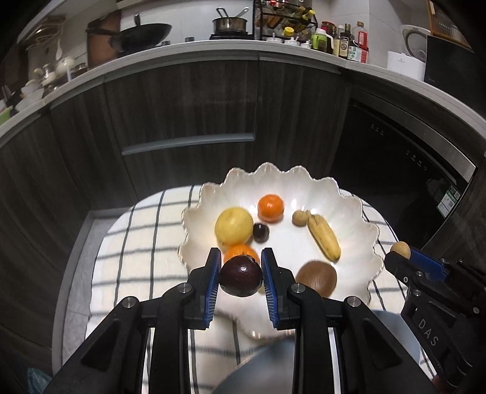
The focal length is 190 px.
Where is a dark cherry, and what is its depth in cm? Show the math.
Location: (260, 232)
Opposite edges: (259, 243), (262, 223)
Size in the image = √((262 - 259)² + (243 - 223)²) = 20 px
Actual size ≈ 3.1 cm
Distance = focal length × actual size / size in the image = 190 × 3.1 / 20 = 29.4 cm
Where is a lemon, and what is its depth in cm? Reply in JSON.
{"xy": [234, 226], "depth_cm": 24.9}
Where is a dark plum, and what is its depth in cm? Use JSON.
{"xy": [241, 276], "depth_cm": 9.9}
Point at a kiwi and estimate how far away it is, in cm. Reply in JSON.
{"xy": [316, 277], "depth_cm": 19.3}
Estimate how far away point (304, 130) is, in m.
0.742
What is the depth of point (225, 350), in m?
0.178
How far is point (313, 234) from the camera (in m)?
0.300
